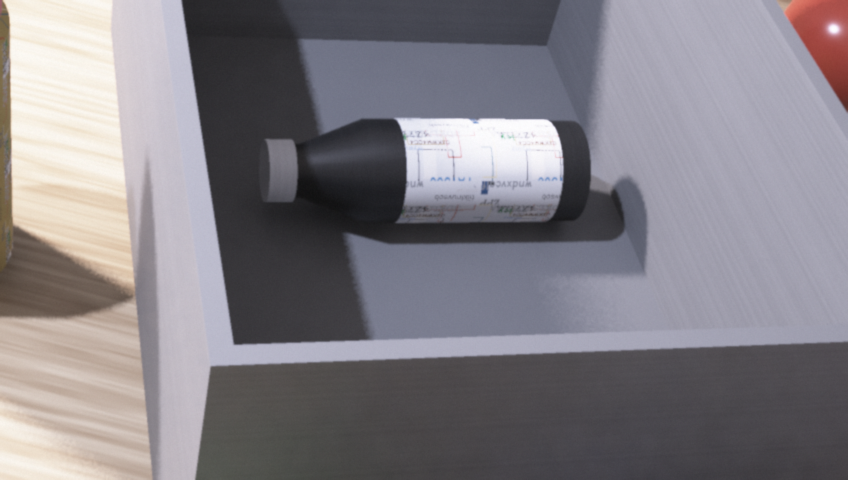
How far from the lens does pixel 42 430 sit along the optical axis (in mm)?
575

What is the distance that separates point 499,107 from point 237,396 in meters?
0.403

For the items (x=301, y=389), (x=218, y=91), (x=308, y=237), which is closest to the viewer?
(x=301, y=389)

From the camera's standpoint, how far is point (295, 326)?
25.11 inches

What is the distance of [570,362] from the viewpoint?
1.417 feet

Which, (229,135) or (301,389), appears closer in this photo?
(301,389)

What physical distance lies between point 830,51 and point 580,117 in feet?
0.486

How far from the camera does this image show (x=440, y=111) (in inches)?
30.29

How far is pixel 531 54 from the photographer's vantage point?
824mm

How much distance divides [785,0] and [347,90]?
58.9cm

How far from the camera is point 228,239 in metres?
0.669

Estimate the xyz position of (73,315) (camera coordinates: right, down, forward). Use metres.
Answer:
(-0.155, 0.033, 0.621)

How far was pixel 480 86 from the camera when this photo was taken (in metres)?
0.792

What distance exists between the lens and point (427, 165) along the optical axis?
2.185 feet

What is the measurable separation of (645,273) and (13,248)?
307mm

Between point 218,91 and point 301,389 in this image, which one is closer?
point 301,389

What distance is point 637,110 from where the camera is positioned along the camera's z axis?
71.3 cm

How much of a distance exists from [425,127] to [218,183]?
107 mm

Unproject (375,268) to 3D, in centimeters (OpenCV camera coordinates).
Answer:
(-2.3, 1.4, 67.4)

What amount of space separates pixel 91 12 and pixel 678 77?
0.327 m

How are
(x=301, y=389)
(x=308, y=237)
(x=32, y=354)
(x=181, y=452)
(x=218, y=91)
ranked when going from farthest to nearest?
(x=218, y=91), (x=308, y=237), (x=32, y=354), (x=181, y=452), (x=301, y=389)

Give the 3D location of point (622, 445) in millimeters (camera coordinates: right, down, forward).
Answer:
(67, 69, 472)

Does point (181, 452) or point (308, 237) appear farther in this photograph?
point (308, 237)
